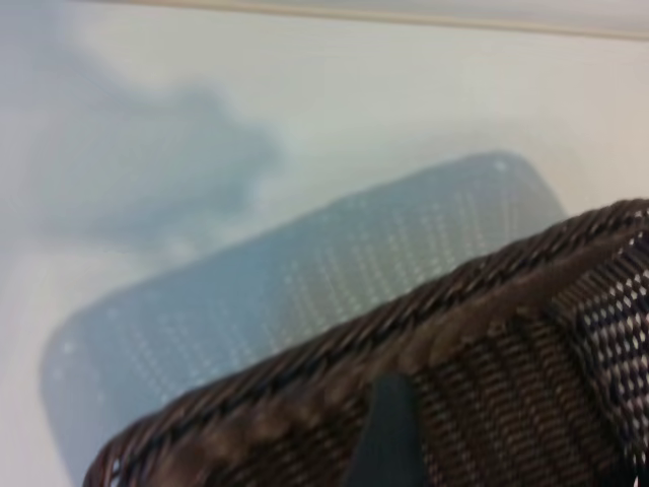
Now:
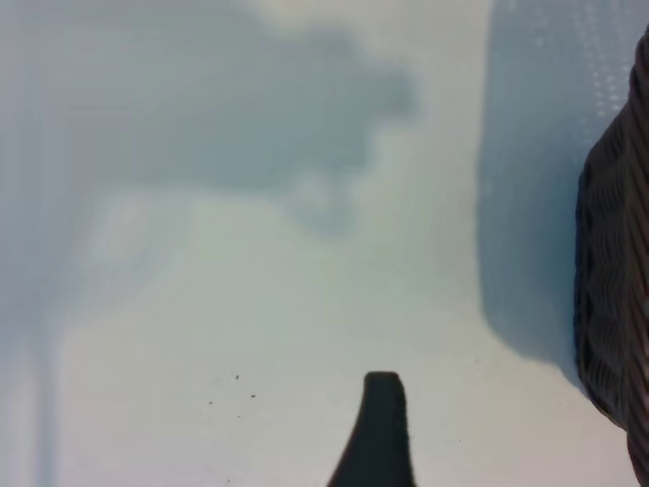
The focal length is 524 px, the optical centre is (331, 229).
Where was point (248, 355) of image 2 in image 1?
out of view
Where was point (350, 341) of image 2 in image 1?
out of view
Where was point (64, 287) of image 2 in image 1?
out of view
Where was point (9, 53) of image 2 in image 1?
out of view
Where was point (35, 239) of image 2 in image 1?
out of view
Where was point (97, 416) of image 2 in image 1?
out of view
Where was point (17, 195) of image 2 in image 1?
out of view
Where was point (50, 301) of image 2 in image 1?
out of view
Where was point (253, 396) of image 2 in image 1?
out of view
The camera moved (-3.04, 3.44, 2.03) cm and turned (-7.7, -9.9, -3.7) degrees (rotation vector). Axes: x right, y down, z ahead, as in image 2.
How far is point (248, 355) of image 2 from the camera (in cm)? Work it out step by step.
Same point in image 1: out of view, so can't triangulate
Depth by eye ≈ 21.2 cm
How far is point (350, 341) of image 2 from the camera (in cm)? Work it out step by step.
Same point in image 1: out of view, so can't triangulate
Depth by eye ≈ 21.5 cm
